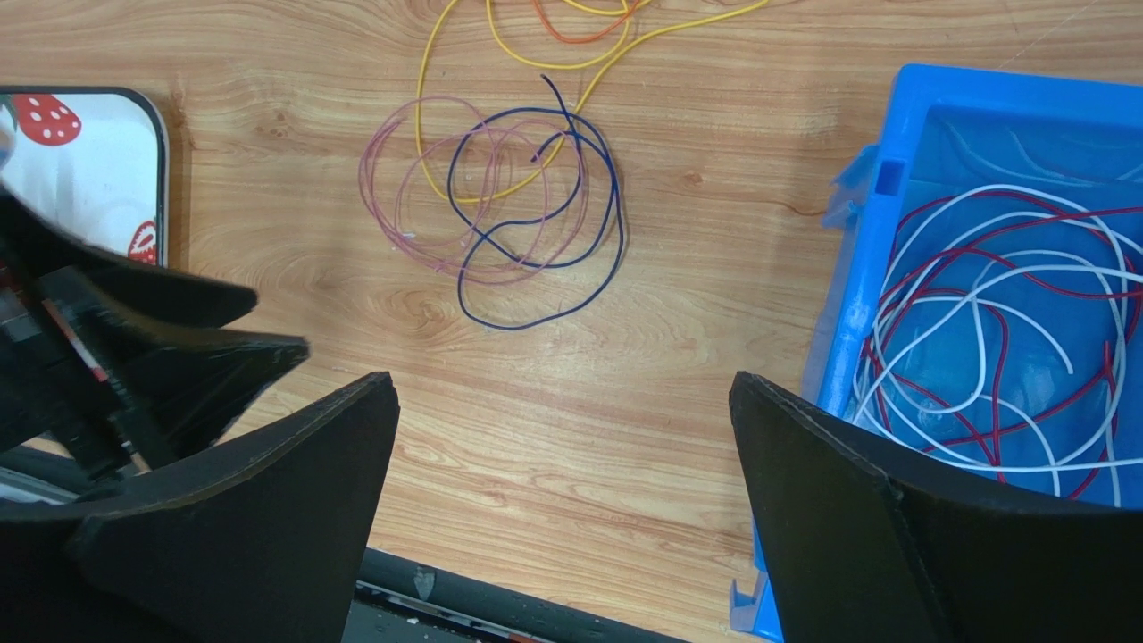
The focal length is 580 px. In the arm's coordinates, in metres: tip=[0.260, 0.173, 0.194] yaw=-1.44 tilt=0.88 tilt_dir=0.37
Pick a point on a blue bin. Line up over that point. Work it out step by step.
Blue bin: pixel (986, 128)
Where the gripper would land: (654, 338)
Offset right in the image: about 0.123 m
Offset up in the image: about 0.079 m
Image right, in the arm's axes = (cos(yaw), sin(yaw)) = (cos(-1.44), sin(-1.44)) = (0.130, -0.991)
Image up, in the arm's axes = (-sin(yaw), cos(yaw)) = (0.991, 0.130)
Move = offset right * image right + offset up * image up = 0.123 * (0.130, -0.991) + 0.079 * (0.991, 0.130) = (0.094, -0.112) m
New position = tip + move = (0.260, 0.173) + (0.094, -0.112) = (0.354, 0.061) m
Length of the move = sqrt(0.094^2 + (-0.112)^2) = 0.146 m
Lined up to begin with (within 0.02 m)? 0.146 >= 0.02, so no
